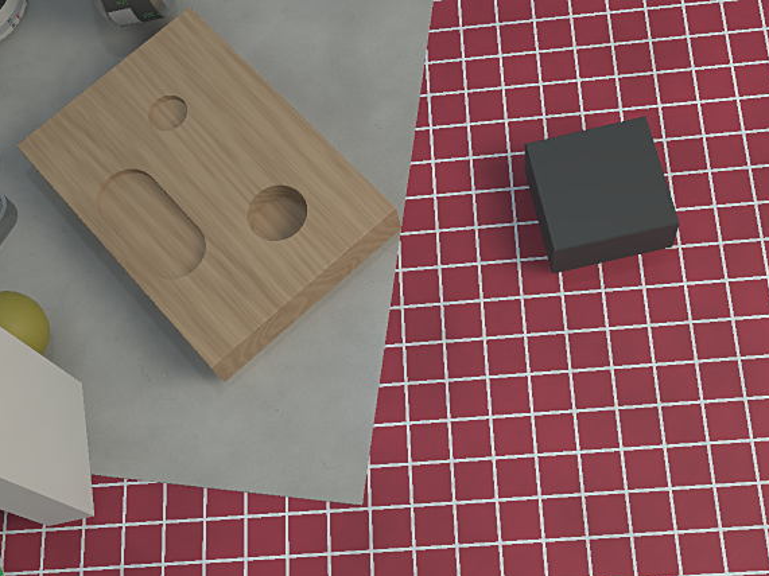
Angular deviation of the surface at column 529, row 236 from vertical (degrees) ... 90 deg
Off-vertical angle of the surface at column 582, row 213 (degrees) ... 90 deg
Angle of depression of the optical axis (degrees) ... 68 deg
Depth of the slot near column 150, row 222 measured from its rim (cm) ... 0.4 centimeters
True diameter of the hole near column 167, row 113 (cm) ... 2.2 centimeters
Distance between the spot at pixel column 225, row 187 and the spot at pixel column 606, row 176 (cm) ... 19.8 centimeters
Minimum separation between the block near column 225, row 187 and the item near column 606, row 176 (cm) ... 7.2 centimeters
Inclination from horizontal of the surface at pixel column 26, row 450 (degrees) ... 90 deg
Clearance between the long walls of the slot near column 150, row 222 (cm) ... 3.4 centimeters
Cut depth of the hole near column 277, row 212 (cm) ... 1.4 centimeters
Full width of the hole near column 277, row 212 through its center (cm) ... 3.2 centimeters
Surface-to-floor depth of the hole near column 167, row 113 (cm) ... 0.5 centimeters
